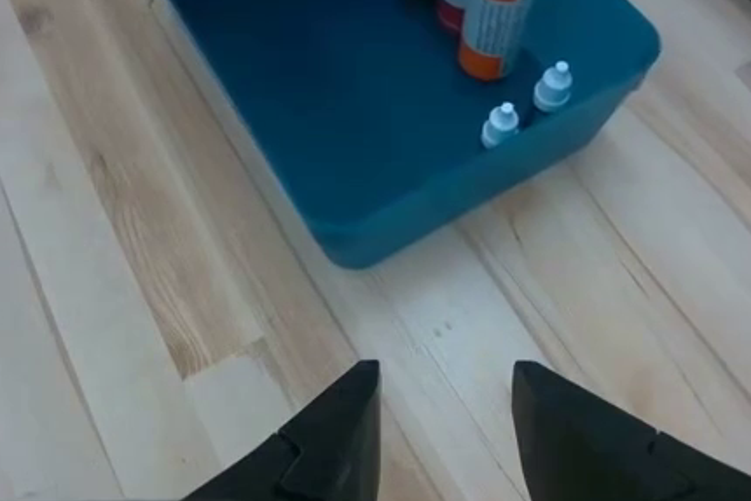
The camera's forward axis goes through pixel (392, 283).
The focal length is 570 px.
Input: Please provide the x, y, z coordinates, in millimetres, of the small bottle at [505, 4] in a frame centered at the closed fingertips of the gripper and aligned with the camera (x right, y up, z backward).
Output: (46, 158, -171)
